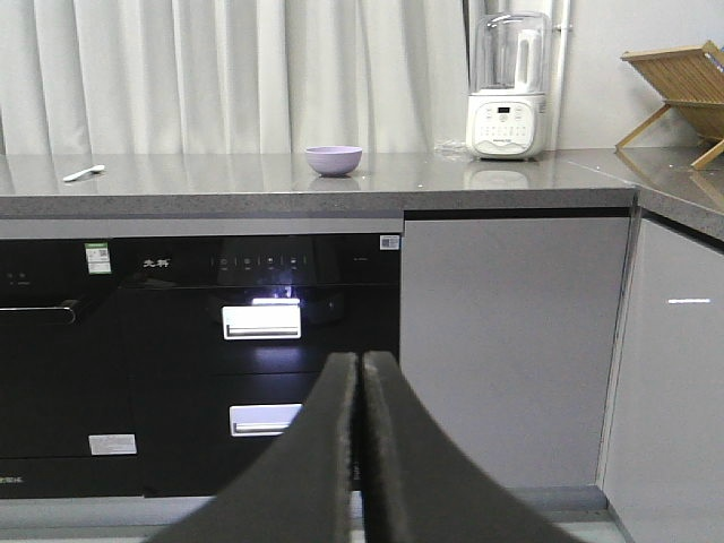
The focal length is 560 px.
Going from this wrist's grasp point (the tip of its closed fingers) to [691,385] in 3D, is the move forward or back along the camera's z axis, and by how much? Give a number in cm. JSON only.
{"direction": "forward", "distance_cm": 83.4}

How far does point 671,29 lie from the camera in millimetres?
1617

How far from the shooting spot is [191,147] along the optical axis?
1694mm

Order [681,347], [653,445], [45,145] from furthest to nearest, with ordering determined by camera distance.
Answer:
1. [45,145]
2. [653,445]
3. [681,347]

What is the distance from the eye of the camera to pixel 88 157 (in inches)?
63.52

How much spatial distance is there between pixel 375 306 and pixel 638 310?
524mm

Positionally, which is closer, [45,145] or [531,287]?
[531,287]

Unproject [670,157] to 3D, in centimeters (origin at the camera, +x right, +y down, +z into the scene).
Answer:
(80.5, -25.2, 148.1)

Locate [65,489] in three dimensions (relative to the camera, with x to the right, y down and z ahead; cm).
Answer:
(-68.0, 54.0, 130.5)

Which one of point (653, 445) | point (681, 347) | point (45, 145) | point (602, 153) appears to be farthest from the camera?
point (45, 145)

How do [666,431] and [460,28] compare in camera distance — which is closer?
[666,431]

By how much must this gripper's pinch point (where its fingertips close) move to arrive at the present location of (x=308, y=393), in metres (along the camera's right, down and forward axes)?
(-0.118, 0.278, 1.129)

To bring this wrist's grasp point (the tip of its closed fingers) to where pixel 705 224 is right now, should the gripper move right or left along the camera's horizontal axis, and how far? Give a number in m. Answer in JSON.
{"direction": "right", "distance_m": 0.548}

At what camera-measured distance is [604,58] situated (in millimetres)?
1640

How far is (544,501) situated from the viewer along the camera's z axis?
1.36 metres

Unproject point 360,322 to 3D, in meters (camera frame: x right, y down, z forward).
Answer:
(-0.002, 0.147, 1.202)

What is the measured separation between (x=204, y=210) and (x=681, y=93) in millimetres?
1266

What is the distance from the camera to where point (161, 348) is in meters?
1.21

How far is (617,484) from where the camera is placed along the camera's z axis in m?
1.23

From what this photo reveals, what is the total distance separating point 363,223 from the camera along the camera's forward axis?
3.714 ft

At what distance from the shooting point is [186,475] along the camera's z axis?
1.31 metres

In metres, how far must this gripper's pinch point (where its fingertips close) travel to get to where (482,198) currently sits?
1.02

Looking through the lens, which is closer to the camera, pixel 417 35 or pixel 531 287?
pixel 531 287

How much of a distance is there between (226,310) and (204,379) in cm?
17.3

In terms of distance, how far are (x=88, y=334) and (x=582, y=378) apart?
3.482ft

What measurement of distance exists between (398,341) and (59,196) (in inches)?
28.96

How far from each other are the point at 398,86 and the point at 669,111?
2.633 feet
